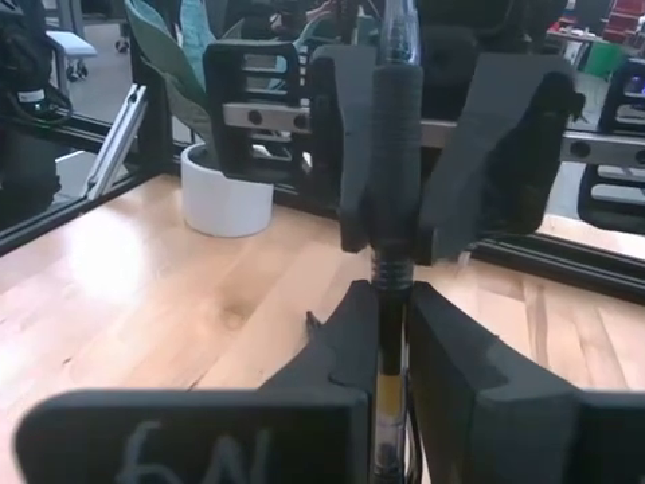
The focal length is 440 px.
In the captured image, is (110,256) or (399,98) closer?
(399,98)

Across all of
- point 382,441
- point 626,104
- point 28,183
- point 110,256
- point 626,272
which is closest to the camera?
point 382,441

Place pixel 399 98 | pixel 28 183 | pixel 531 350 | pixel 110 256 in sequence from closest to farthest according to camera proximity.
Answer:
pixel 399 98, pixel 531 350, pixel 110 256, pixel 28 183

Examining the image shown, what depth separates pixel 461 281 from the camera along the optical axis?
45.4 cm

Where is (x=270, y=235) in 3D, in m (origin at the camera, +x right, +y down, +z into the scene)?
(-0.057, -0.007, 0.487)

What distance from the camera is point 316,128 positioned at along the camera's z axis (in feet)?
0.535

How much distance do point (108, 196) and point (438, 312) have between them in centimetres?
51.9

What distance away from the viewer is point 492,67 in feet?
0.435

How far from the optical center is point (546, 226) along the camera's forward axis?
1.851 ft

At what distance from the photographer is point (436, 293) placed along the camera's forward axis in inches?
3.79

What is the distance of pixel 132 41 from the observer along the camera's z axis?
0.511m

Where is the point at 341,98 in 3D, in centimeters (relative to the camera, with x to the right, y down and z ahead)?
(0.6, -4.6, 14.1)

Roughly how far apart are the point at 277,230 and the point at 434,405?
43.3 cm

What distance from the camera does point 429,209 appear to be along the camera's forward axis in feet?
0.302

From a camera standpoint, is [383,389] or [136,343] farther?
[136,343]

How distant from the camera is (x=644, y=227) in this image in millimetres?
152

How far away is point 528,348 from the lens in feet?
1.232

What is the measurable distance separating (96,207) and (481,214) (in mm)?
475

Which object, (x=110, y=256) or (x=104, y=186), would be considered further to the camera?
(x=104, y=186)

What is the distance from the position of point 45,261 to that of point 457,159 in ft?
1.356

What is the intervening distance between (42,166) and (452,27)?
1.422 m

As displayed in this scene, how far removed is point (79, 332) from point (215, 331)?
9.9cm

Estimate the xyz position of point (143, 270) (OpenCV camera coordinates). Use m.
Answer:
(-0.165, 0.027, 0.409)
